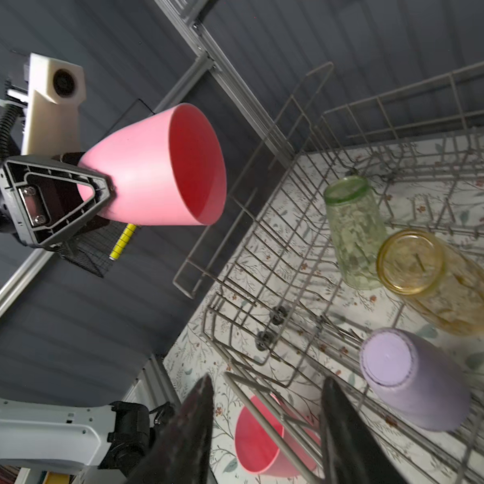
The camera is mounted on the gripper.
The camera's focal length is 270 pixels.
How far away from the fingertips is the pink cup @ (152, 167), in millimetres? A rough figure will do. Approximately 146 mm.
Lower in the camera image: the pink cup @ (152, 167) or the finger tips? The finger tips.
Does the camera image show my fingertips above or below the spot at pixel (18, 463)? Above.
